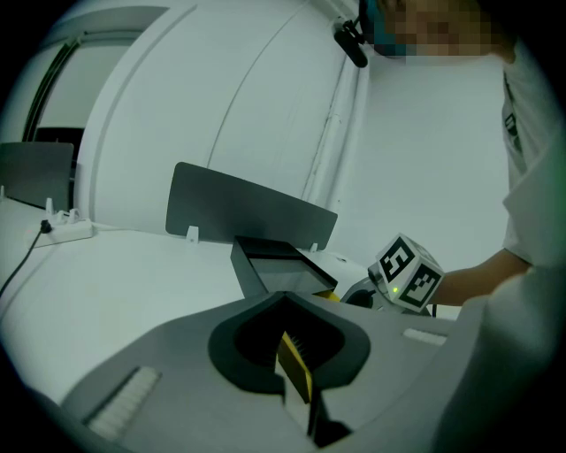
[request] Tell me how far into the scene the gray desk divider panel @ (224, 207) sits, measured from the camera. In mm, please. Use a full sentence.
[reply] The estimated depth of the gray desk divider panel @ (224, 207) from the camera is 442 mm.
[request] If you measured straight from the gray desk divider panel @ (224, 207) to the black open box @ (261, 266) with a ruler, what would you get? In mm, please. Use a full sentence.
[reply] The distance from the gray desk divider panel @ (224, 207) to the black open box @ (261, 266) is 261 mm.
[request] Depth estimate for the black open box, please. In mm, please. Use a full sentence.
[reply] The range from the camera to the black open box is 308 mm.
